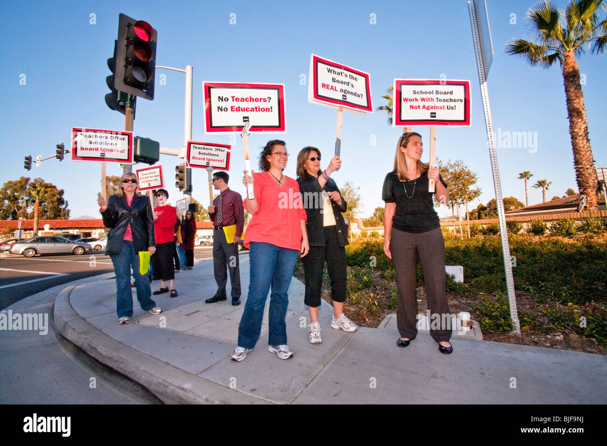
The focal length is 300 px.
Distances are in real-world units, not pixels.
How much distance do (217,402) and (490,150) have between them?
11.6 ft

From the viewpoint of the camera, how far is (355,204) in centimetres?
3164

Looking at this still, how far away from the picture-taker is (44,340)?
368cm

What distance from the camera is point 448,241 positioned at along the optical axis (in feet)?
30.8

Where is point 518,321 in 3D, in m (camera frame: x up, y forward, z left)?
(-1.00, 3.10, -2.19)

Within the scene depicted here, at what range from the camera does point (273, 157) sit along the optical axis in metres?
2.96

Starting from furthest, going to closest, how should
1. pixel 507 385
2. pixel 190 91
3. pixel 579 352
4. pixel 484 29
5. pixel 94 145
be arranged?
1. pixel 190 91
2. pixel 94 145
3. pixel 484 29
4. pixel 579 352
5. pixel 507 385

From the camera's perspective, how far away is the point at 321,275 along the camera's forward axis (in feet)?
10.6

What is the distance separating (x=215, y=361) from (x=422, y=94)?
3426 millimetres

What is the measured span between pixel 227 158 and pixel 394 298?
3.30m

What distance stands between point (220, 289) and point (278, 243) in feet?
8.31

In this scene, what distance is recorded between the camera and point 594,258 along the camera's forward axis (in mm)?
5094

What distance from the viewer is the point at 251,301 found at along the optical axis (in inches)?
106

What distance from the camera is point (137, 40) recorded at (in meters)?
4.10

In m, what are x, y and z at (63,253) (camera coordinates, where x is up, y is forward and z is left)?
(-2.22, 22.14, 17.41)

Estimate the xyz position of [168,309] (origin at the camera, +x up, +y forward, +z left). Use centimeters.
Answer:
(-127, 448, 198)

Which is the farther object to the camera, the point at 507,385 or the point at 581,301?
the point at 581,301

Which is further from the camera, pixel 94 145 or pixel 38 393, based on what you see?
pixel 94 145

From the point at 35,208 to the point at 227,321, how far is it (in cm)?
5610

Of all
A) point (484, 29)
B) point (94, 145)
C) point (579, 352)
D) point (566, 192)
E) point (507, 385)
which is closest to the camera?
point (507, 385)

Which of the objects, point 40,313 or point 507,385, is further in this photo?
point 40,313

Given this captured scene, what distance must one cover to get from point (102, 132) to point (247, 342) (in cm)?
368

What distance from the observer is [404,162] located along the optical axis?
3162mm
